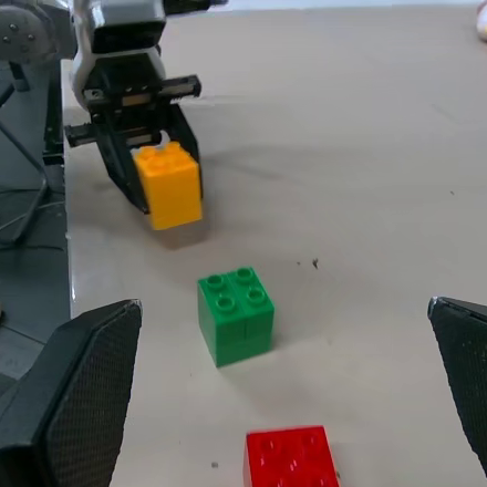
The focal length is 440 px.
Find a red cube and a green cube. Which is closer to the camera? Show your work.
Red cube: pixel (292, 476), depth ≈ 15.3 cm
Green cube: pixel (237, 312), depth ≈ 20.6 cm
Comparison: 15.3 < 20.6
Answer: red cube
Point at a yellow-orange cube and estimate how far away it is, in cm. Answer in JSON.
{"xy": [169, 184], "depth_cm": 25.2}
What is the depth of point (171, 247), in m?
0.288
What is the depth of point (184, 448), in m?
0.189
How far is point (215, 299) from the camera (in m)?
0.210
